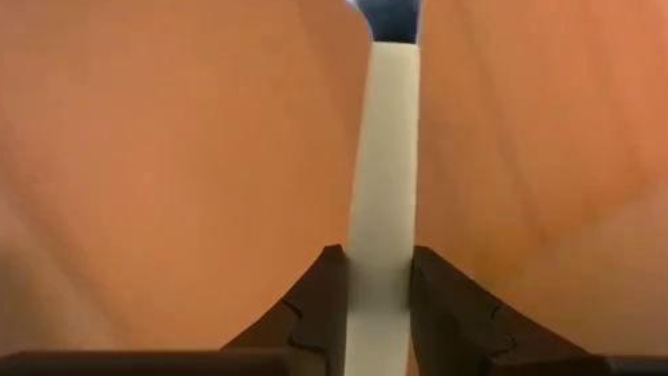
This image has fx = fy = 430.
How far is the yellow-handled knife at (382, 230) from where the picture was taken?
approximately 0.100 m

How far is the surface at (470, 264) from where the picture was taken?
approximately 0.168 m

How far is the surface at (356, 30) from where the picture was taken?
approximately 0.147 m

How far is the surface at (22, 169) from where the picture was taken?
approximately 0.153 m

